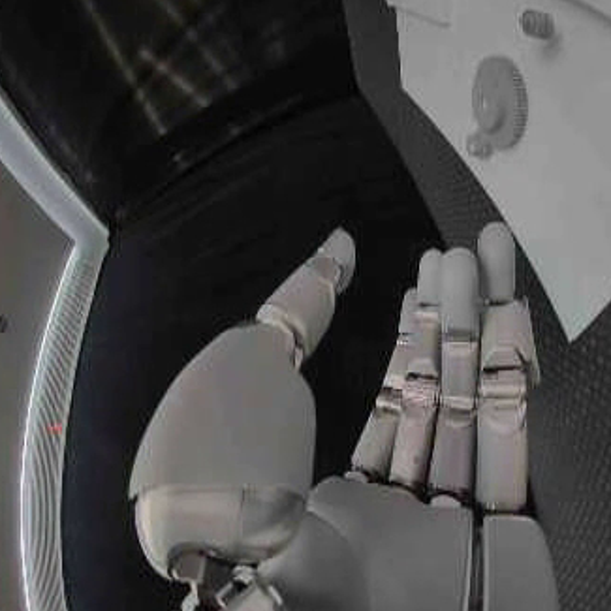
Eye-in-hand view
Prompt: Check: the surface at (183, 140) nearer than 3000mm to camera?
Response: Yes

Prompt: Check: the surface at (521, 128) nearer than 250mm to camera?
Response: Yes

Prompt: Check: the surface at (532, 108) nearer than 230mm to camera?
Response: Yes

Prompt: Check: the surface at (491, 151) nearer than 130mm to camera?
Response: No

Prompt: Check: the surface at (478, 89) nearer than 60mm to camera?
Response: No

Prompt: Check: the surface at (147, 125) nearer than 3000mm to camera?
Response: Yes

